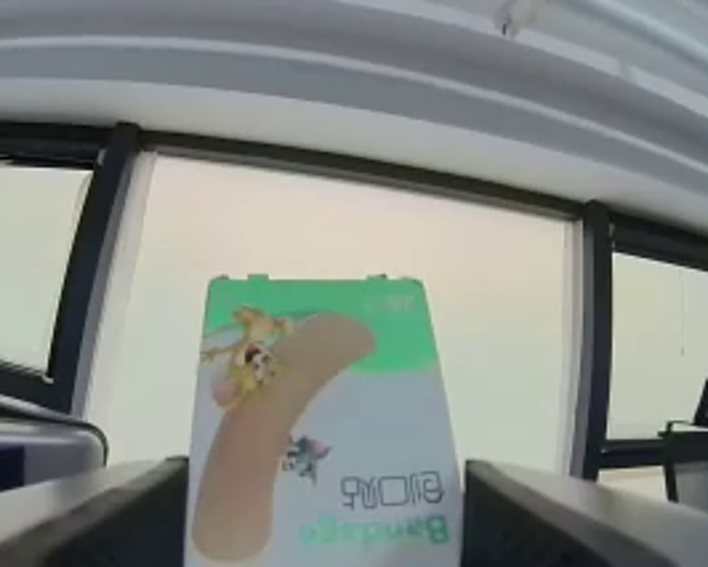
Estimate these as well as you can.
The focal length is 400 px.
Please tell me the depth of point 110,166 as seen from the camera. 1.150 m
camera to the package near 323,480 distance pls 0.091 m
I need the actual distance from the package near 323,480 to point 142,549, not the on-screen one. 0.043 m
